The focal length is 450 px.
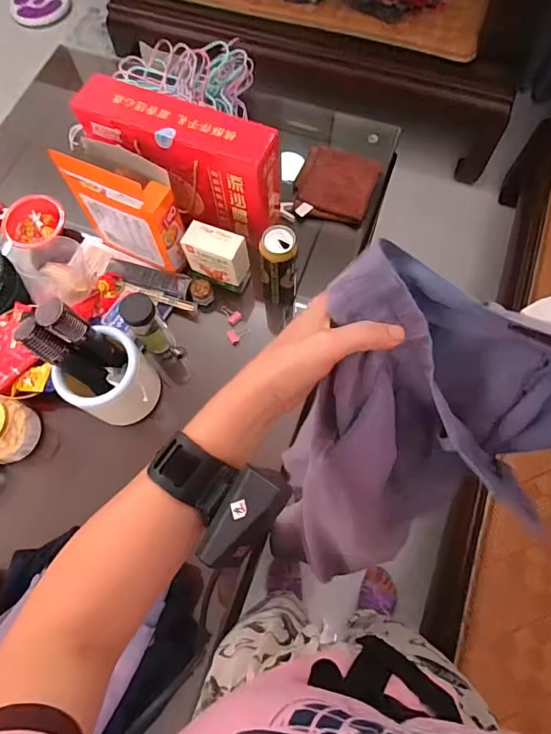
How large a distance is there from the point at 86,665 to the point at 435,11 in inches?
65.44

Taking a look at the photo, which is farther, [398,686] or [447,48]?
[447,48]

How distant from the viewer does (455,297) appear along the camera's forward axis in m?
0.303

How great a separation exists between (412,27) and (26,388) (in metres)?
1.396

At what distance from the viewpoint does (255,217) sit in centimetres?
78.6

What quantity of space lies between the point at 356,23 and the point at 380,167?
715 millimetres

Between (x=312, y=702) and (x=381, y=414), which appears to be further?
(x=381, y=414)

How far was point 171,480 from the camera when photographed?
11.39 inches

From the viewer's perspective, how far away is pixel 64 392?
0.658 metres

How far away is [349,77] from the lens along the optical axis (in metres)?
1.604

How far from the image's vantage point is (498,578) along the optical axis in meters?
0.809

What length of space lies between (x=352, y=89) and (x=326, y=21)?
1.016ft

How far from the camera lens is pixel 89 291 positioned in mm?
839

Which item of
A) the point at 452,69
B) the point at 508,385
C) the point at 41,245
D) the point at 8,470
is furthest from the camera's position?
the point at 452,69

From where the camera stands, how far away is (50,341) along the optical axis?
631 mm

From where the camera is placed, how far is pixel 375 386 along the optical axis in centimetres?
33.8

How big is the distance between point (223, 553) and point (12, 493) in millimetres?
679

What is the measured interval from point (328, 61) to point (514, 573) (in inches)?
64.97

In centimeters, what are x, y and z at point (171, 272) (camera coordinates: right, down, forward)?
(-19.6, -17.8, 84.5)

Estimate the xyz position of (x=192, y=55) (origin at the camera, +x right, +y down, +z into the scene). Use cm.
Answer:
(-16.7, -63.2, 90.7)

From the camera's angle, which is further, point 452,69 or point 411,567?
point 452,69

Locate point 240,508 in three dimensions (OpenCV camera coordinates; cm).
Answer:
(-2.2, 9.0, 28.4)

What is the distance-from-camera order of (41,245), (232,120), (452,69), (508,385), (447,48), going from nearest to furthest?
(508,385), (232,120), (41,245), (447,48), (452,69)
